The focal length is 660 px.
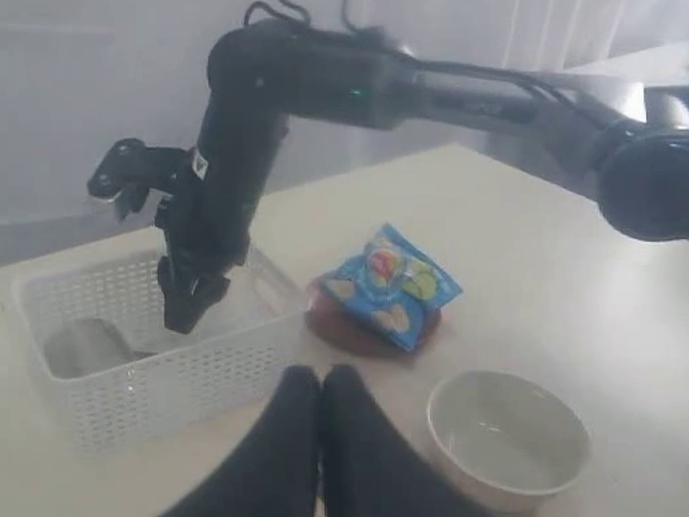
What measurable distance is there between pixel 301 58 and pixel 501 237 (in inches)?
21.91

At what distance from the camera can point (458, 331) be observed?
2.373 feet

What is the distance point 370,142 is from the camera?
1.458 m

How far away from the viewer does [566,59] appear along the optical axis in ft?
6.269

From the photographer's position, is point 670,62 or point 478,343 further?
point 670,62

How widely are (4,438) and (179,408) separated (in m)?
0.138

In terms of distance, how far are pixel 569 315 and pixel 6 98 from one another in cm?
79.5

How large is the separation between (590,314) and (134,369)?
538mm

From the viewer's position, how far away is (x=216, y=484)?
76 millimetres

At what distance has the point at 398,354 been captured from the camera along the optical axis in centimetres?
67.5

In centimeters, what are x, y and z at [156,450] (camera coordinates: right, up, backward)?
(-15.1, -15.5, -52.9)

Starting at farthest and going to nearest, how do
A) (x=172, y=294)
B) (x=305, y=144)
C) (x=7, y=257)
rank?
(x=305, y=144), (x=7, y=257), (x=172, y=294)

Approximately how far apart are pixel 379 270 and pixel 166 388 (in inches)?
10.26

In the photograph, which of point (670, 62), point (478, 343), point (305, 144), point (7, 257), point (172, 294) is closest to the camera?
point (172, 294)

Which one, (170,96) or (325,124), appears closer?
(170,96)

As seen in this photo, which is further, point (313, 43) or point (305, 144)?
point (305, 144)

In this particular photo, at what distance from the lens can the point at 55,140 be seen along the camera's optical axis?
3.210ft

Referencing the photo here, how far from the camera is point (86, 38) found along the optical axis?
0.940m

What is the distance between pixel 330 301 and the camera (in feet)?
2.337

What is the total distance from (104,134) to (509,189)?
0.657 m

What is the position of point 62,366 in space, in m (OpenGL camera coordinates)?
(-0.249, -0.095, -0.577)

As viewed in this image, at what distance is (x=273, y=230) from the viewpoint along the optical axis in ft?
2.878

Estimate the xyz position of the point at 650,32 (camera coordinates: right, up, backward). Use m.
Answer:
(1.024, 0.756, -2.243)
